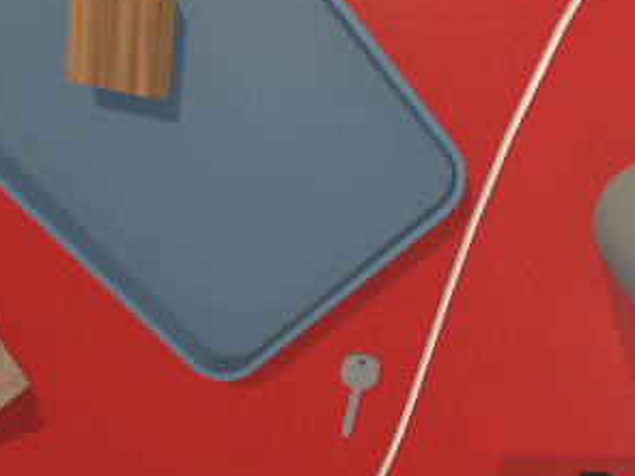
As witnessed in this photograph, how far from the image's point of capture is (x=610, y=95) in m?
0.282

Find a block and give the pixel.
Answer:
[119, 35]

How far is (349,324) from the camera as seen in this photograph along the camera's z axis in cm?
32.6

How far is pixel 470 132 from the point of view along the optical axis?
0.294 m

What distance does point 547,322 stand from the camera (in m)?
0.312

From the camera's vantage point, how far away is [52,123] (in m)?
0.315

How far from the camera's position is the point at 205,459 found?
356mm

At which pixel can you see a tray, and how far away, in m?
(194, 169), 0.312 m

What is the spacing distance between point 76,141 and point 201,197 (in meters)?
0.065

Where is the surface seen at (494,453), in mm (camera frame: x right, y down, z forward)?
(108, 132, 335)

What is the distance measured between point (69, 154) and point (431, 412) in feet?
0.780

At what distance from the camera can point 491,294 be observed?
0.312 meters

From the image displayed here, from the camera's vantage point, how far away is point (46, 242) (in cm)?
33.3

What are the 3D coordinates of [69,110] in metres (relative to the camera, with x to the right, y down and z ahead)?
(-0.118, -0.060, 0.312)
